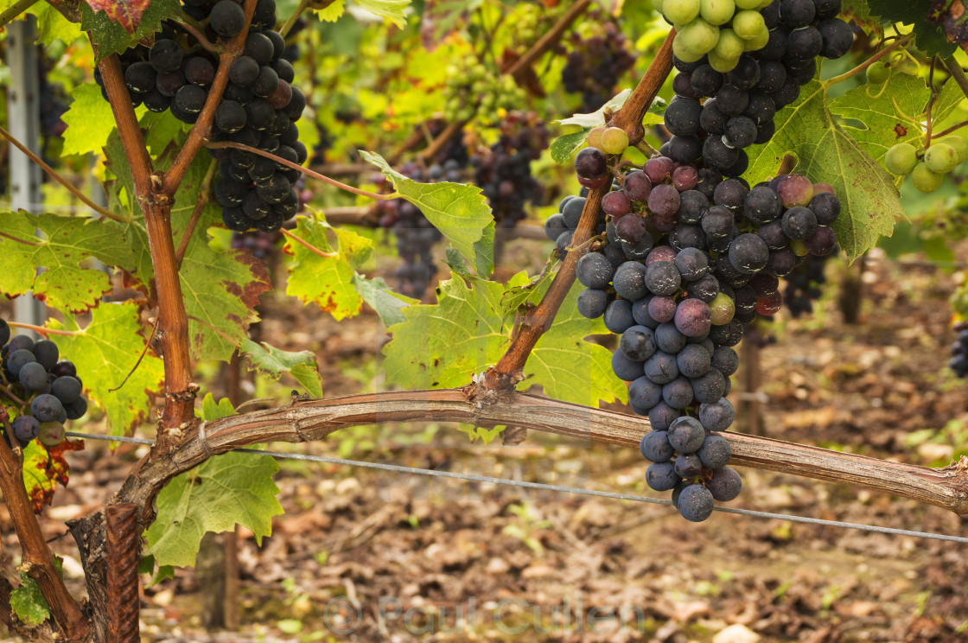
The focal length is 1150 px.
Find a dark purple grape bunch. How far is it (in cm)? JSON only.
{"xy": [687, 294], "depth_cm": 41.0}
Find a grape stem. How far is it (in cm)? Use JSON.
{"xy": [582, 235], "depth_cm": 43.7}
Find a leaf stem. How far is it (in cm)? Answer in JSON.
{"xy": [302, 169], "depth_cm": 47.4}
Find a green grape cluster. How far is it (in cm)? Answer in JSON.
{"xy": [478, 91], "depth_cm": 87.0}
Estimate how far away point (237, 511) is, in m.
0.51
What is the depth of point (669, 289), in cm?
40.3
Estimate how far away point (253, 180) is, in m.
0.49
